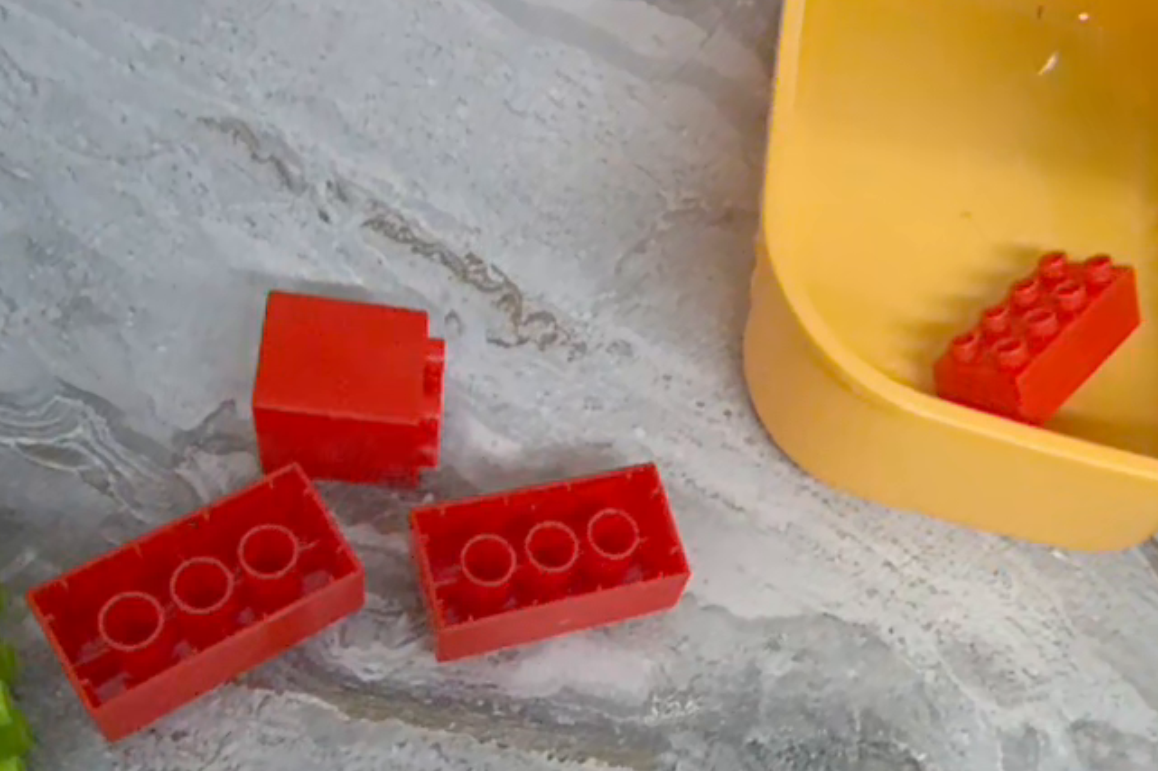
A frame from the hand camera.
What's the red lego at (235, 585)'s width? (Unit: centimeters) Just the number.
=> 3.7
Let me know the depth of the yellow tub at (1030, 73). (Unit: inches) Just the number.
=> 17.4
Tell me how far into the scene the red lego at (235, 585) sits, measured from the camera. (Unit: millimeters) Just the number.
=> 277
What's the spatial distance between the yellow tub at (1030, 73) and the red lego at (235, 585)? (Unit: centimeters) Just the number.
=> 32.4
